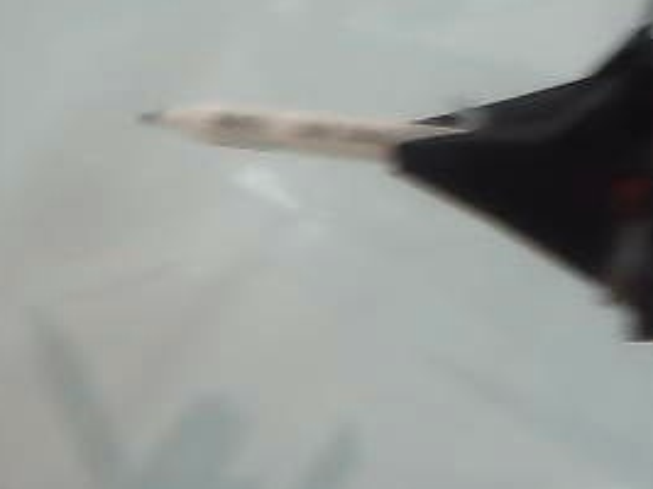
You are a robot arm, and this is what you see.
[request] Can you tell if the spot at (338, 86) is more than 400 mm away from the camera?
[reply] yes
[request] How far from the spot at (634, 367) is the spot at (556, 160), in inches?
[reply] 16.1 in
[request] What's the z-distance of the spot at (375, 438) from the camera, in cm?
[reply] 64.2 cm
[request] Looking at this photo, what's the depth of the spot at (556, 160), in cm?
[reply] 33.8 cm
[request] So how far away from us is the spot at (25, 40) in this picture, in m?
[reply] 0.488 m
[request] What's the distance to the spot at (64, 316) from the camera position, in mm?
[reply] 535 mm
